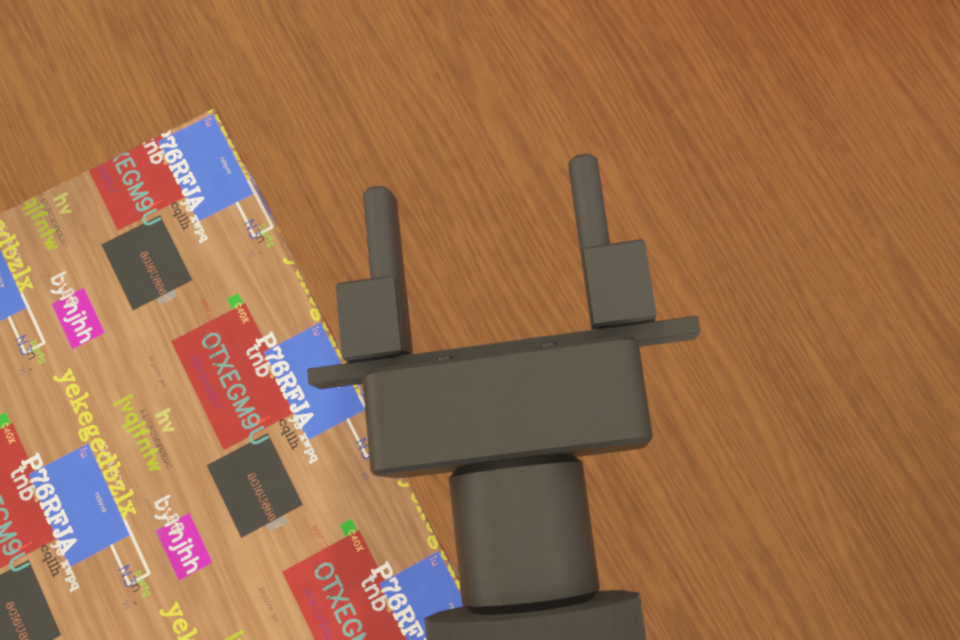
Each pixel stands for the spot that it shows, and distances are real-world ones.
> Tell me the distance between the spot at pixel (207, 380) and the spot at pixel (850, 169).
Roughly 128 centimeters.
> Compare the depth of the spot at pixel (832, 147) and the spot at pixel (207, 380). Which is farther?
That would be the spot at pixel (832, 147).
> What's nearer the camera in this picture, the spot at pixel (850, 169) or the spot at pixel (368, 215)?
The spot at pixel (368, 215), I think.
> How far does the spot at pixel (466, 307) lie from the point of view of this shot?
About 150 centimeters from the camera.
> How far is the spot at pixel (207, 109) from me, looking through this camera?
Close to 157 centimeters.
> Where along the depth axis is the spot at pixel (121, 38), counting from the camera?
160 centimeters.
